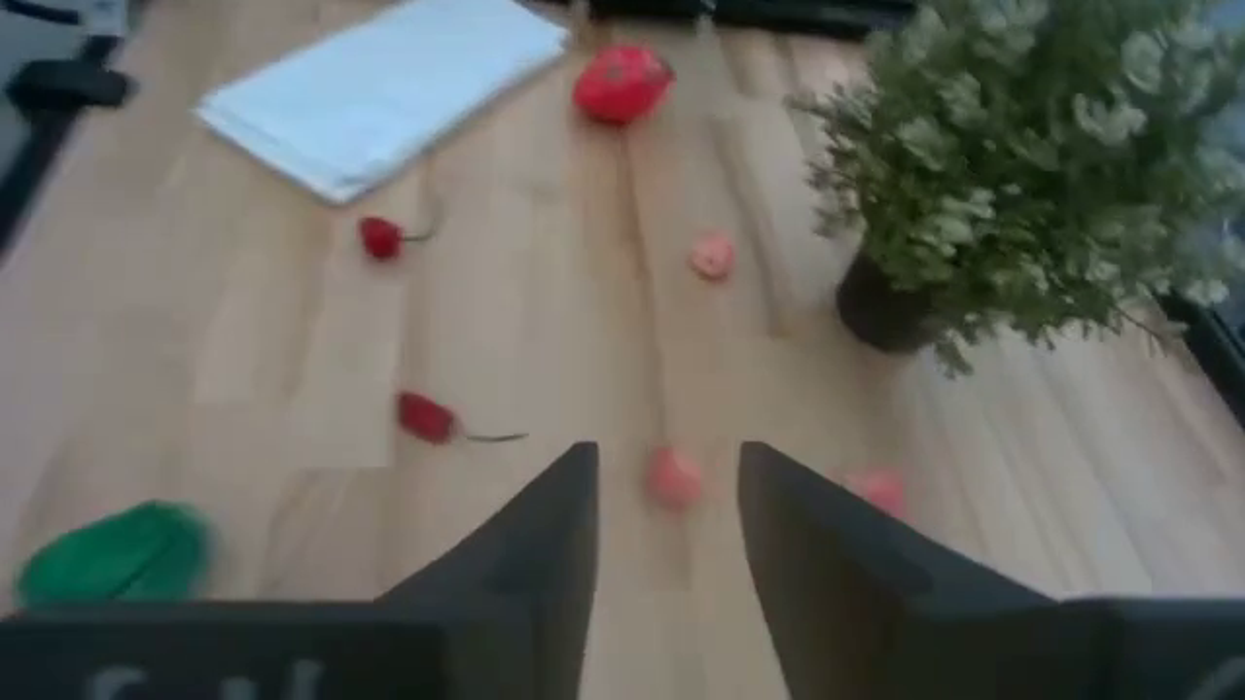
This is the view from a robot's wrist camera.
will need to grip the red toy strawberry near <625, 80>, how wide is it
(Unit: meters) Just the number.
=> 0.061
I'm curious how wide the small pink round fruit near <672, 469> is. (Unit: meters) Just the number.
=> 0.028
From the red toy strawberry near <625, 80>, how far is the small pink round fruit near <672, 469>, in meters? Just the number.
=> 0.271
